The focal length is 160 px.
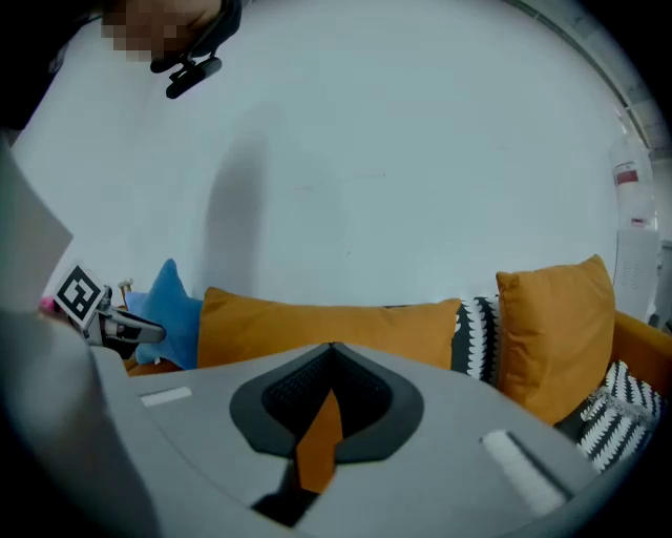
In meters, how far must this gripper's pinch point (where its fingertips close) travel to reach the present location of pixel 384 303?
0.28

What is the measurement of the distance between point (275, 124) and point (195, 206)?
37.8 cm

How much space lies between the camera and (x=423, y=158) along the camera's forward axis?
0.29 metres

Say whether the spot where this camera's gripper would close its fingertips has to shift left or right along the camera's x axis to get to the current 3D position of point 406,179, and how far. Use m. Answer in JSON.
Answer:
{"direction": "right", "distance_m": 0.160}

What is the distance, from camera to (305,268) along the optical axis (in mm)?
383

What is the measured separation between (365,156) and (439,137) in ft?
0.61

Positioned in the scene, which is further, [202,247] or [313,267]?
[202,247]

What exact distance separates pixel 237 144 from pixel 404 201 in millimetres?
496

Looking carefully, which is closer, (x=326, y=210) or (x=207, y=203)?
(x=326, y=210)

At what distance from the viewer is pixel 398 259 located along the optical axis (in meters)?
0.34

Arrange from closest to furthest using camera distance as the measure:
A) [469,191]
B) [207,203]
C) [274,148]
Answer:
[469,191] < [274,148] < [207,203]

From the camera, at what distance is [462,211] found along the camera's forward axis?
291mm

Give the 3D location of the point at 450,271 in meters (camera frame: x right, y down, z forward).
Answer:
(0.263, 0.010, 0.320)

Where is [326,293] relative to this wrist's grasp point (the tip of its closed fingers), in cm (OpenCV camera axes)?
(-2.0, 1.2, 27.7)

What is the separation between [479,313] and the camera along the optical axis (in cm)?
27.1

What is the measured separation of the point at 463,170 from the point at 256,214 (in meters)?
0.52

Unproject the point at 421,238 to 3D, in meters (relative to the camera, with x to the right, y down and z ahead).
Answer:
(0.186, -0.064, 0.322)

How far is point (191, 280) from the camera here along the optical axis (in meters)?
0.48

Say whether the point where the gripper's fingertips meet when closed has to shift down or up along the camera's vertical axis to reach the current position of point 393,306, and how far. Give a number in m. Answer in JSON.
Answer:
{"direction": "down", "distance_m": 0.039}

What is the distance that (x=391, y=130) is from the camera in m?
0.29

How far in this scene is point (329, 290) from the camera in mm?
381

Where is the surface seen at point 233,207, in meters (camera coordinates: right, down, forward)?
(-0.297, -0.172, 0.394)

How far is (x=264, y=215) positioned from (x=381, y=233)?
0.30 meters

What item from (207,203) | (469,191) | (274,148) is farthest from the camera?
(207,203)

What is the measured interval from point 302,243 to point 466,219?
387mm

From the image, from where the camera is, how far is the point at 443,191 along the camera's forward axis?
0.29m

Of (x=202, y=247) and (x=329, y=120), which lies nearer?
(x=329, y=120)
